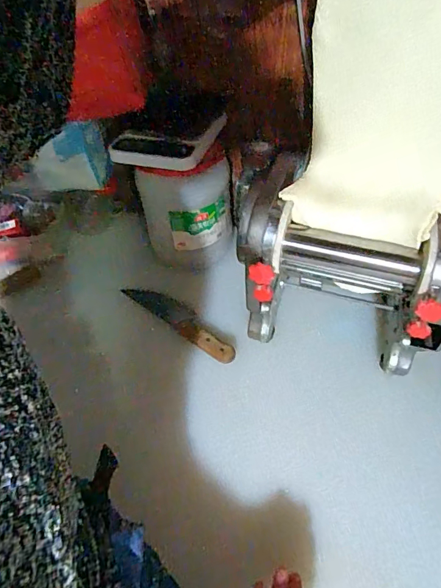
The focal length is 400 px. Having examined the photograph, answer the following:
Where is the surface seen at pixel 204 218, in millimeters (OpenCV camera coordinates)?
(-28, -143, 738)

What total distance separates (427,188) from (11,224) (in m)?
0.784

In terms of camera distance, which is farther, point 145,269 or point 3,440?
point 145,269

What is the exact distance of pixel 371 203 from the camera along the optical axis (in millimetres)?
507

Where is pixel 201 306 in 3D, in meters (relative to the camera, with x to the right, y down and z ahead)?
(-0.035, 0.017, 0.833)

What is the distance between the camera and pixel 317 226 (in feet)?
1.763

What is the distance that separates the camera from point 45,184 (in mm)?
693

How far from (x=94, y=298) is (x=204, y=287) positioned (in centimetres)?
22.4

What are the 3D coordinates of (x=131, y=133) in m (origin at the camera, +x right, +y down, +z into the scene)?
(-0.143, -0.264, 0.642)

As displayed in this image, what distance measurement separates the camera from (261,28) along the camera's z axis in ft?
1.913

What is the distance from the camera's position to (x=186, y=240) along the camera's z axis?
0.776 m

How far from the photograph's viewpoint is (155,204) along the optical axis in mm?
728

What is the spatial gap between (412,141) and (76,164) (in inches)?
20.48

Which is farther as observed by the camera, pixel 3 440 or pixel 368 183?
pixel 368 183

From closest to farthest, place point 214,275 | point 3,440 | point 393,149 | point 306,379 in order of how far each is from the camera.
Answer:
point 3,440
point 393,149
point 306,379
point 214,275

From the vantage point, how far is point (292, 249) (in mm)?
552

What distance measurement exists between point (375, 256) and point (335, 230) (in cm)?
6.3

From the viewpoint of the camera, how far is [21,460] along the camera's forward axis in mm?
233

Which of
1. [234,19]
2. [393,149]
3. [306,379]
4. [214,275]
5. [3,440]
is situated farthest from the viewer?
[214,275]

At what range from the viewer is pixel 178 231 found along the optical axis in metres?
0.762

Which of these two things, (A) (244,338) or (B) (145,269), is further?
(B) (145,269)

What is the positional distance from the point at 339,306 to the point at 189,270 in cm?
31.6

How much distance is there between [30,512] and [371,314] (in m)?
0.626
